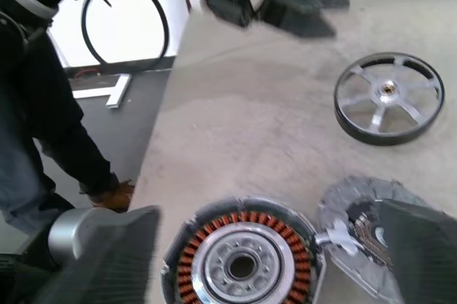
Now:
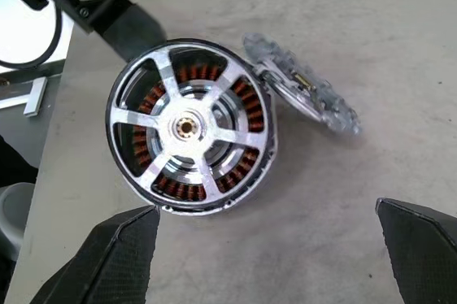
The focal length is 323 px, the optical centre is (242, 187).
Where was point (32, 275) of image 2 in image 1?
out of view
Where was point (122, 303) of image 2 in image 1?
on the gripper
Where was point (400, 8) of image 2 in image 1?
out of view
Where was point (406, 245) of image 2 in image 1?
on the gripper
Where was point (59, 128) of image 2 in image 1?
[146, 183]
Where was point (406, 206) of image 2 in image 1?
on the gripper
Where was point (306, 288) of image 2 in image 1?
out of view
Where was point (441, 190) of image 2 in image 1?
out of view
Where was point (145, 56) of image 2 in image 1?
moved
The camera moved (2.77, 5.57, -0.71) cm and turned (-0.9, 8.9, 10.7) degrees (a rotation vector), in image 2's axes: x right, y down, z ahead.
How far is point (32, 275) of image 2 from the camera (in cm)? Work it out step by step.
Match in image 1: out of view, so can't triangulate
Estimated depth ≈ 17.2 cm
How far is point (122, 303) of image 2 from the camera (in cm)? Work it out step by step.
Match in image 1: it moves with the camera, so can't triangulate
Estimated depth ≈ 7.1 cm
